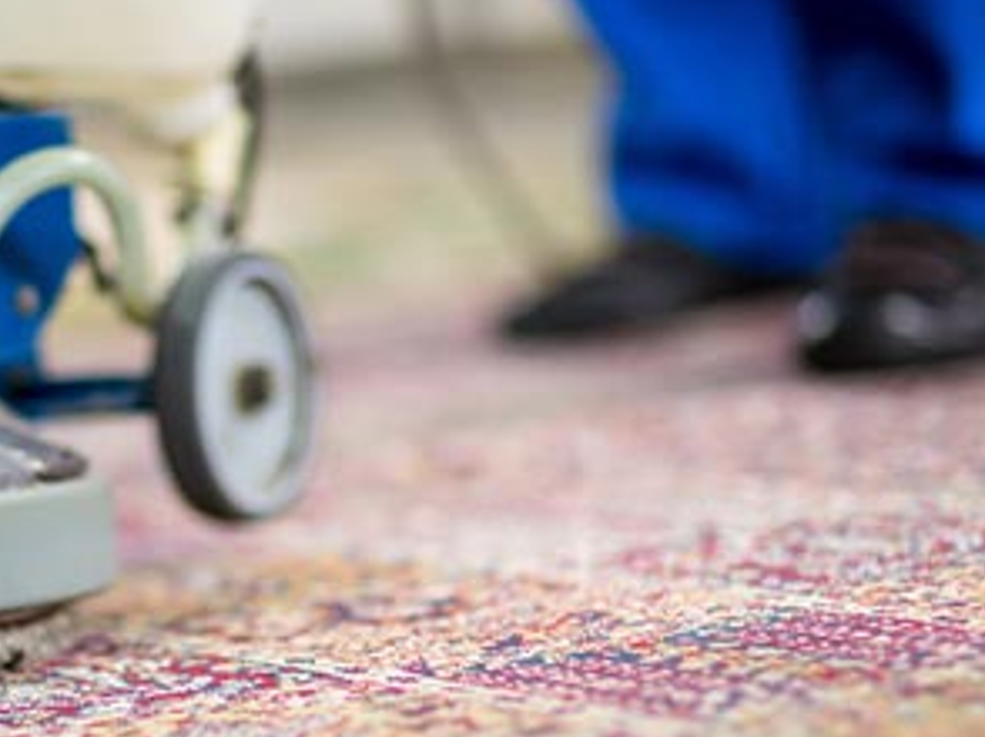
Question: Assess if the black shoe at (634, 293) is at a larger distance from the camera than the machine wheel. Answer yes or no.
Answer: yes

Question: distance camera the surface at (718, 242)
Use a full sentence.
Answer: In camera coordinates, the surface at (718, 242) has a depth of 3.38 m.

Question: At what distance from the camera does the surface at (698, 108) appear? Use a full sentence.
Answer: The range from the camera to the surface at (698, 108) is 3.34 m.

